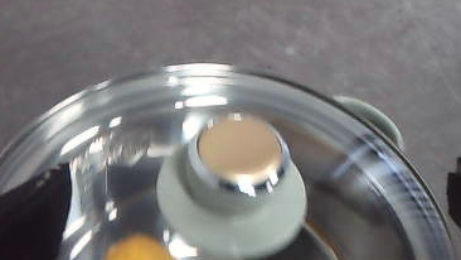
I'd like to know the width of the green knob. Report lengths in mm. 61
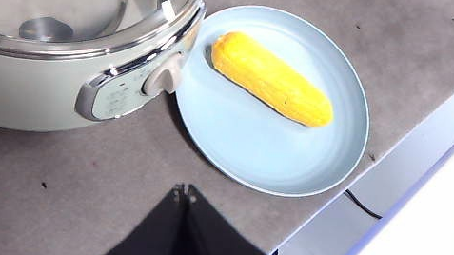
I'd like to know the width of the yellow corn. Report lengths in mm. 44
